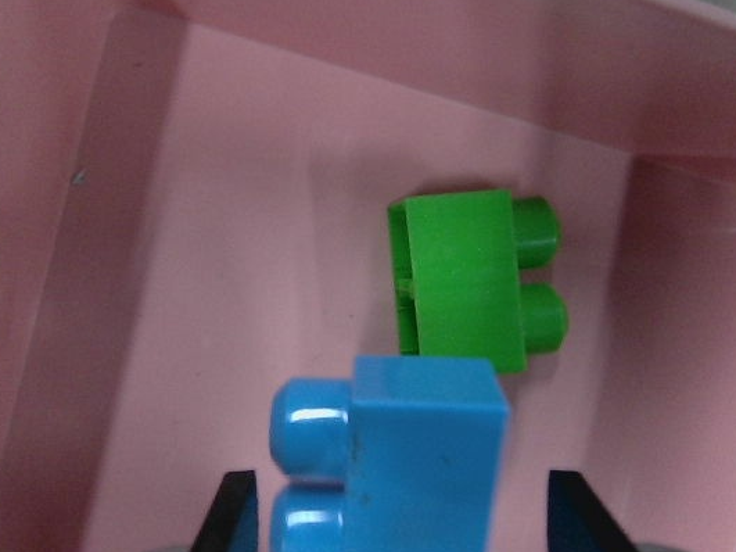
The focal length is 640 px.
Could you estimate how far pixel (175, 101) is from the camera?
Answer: About 0.238 meters.
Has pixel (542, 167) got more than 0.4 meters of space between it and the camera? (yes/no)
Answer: No.
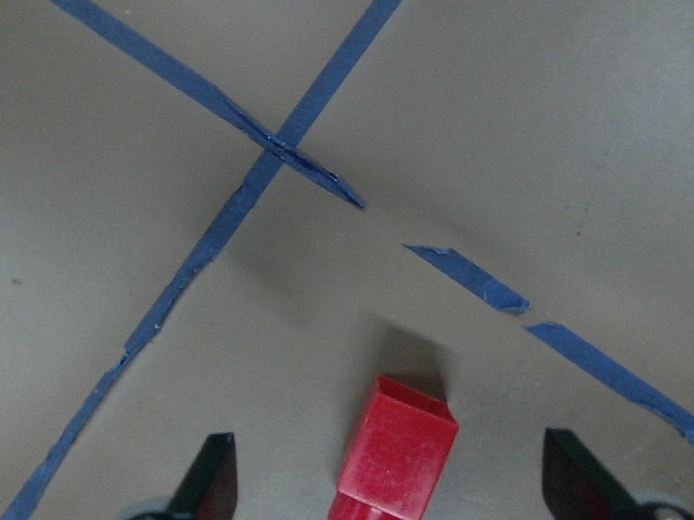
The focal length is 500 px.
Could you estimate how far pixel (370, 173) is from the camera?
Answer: About 0.209 meters.
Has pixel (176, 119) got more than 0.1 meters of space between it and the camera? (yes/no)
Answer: Yes.
